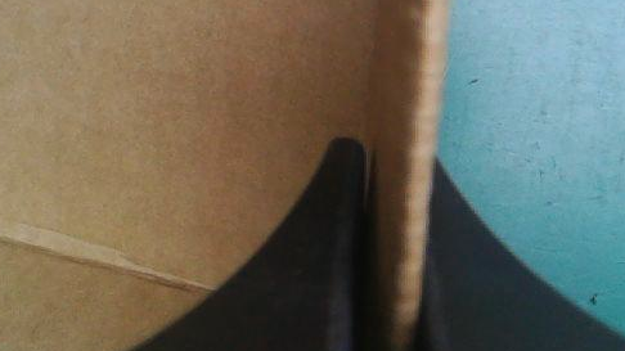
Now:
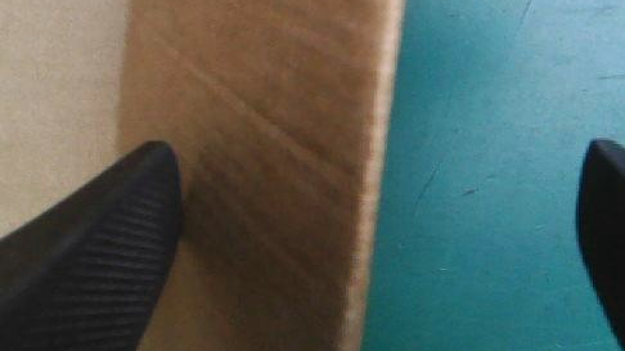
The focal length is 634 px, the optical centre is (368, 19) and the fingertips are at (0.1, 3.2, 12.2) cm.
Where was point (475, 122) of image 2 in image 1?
[474, 27]
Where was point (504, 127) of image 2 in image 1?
[496, 29]
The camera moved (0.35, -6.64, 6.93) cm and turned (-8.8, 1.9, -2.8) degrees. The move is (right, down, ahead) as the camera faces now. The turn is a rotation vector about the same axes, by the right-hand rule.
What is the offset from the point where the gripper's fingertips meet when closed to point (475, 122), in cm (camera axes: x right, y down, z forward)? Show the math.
Match in image 1: (474, 27)
Lens distortion: small
Without the rotation = (474, 27) rotated by (8.8, -1.9, 2.8) degrees = (455, -66)
Disparity in y = -66 - 122 = -188 px
Pixels from centre = -66 - 19 = -85 px
Depth = (focal length * move down - pixels from centre * move ahead) / disparity = (634 * (-6.64) - (-85) * 6.93) / (-188) = (-4209.76 - (-589.05)) / (-188) = -3620.71 / (-188) = 19.3 cm
Right of the camera = (x - centre x) * depth / focal length = (475 - 368) * 19.3 / 634 = 3.3 cm
Down from the camera = (y - centre y) * depth / focal length = (122 - 19) * 19.3 / 634 = 3.1 cm
Offset = (right, down, depth) - fingertips = (3.3, 3.1, 19.3) - (0.1, 3.2, 12.2) = (3.2, -0.1, 7.1) cm
Is that point where the fingertips would close? no
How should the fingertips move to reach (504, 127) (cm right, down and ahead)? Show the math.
Match in image 1: (496, 29)
Lens distortion: small
Without the rotation = (496, 29) rotated by (8.8, -1.9, 2.8) degrees = (477, -63)
Disparity in y = -63 - 127 = -190 px
Pixels from centre = -63 - 19 = -82 px
Depth = (focal length * move down - pixels from centre * move ahead) / disparity = (634 * (-6.64) - (-82) * 6.93) / (-190) = (-4209.76 - (-568.26)) / (-190) = -3641.5 / (-190) = 19.2 cm
Right of the camera = (x - centre x) * depth / focal length = (504 - 368) * 19.2 / 634 = 4.1 cm
Down from the camera = (y - centre y) * depth / focal length = (127 - 19) * 19.2 / 634 = 3.3 cm
Offset = (right, down, depth) - fingertips = (4.1, 3.3, 19.2) - (0.1, 3.2, 12.2) = (4.0, 0.1, 7.0) cm
Is that point where the fingertips would close? no
